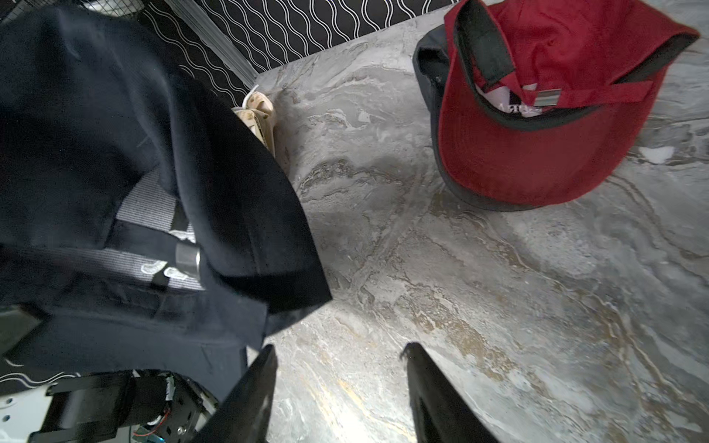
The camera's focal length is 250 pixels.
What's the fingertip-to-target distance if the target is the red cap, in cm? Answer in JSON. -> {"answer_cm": 35.9}
